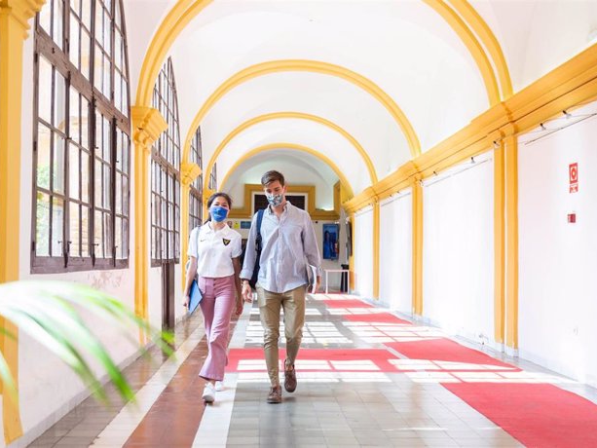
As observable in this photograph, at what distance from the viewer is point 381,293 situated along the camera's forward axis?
16.9 m

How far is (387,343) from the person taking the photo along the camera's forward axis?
28.3 ft

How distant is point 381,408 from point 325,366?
1.85 m

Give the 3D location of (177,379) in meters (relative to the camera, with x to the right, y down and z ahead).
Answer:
(-1.02, 1.31, 5.68)

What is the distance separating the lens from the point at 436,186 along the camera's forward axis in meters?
11.3

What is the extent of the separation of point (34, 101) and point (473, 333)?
22.2 ft

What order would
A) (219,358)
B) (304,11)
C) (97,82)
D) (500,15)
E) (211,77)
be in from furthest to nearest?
(211,77)
(304,11)
(500,15)
(97,82)
(219,358)

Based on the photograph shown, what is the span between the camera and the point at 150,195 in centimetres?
846

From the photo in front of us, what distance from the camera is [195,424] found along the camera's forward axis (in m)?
4.17

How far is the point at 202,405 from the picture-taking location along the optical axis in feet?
15.4

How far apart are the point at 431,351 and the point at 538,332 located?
51.1 inches

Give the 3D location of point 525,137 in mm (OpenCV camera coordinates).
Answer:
(2524, -959, 7555)

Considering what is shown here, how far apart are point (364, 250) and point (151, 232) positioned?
1200 cm

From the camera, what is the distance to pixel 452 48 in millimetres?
9113

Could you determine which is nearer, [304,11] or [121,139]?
[121,139]

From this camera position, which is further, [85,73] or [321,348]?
[321,348]

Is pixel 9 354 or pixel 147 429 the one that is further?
pixel 147 429

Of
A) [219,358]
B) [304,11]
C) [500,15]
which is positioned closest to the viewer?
[219,358]

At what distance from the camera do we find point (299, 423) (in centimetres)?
420

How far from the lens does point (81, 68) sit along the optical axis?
537 cm

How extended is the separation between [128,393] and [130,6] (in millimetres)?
7387

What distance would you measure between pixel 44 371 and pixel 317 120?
48.3 ft

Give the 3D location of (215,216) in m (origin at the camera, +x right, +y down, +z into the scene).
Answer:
(-0.61, -0.05, 4.93)
